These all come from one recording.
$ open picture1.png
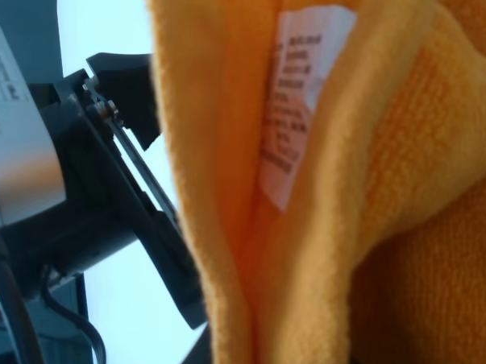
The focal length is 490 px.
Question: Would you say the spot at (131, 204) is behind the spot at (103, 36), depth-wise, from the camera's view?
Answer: No

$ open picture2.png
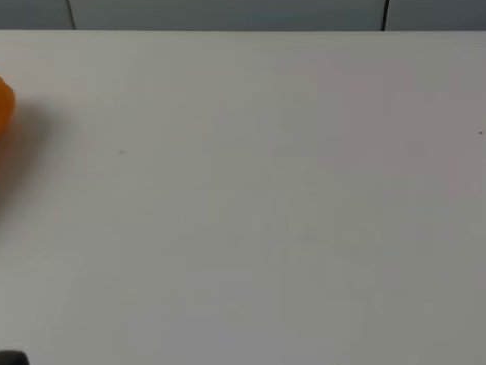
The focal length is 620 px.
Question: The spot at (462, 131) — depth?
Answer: 0.555m

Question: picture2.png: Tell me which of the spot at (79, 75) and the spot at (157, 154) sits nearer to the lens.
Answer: The spot at (157, 154)

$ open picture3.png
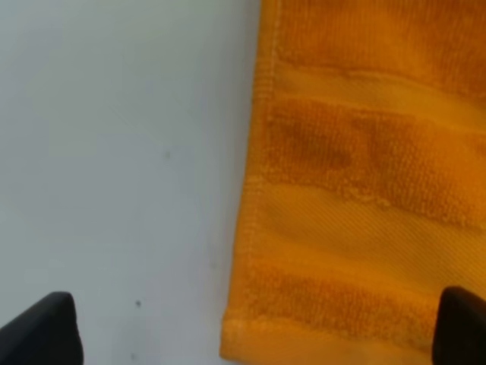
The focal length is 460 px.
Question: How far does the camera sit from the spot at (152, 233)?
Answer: 0.170m

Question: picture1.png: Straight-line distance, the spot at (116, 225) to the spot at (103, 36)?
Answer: 0.304m

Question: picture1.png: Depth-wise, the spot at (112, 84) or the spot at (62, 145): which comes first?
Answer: The spot at (62, 145)

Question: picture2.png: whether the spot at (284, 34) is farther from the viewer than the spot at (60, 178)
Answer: Yes

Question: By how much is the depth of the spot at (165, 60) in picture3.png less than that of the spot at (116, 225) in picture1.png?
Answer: 0.038m

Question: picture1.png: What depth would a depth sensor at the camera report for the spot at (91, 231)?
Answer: 0.188m

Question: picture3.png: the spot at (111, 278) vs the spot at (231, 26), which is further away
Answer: The spot at (111, 278)

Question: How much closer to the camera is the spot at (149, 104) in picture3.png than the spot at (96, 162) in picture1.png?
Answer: 0.034m

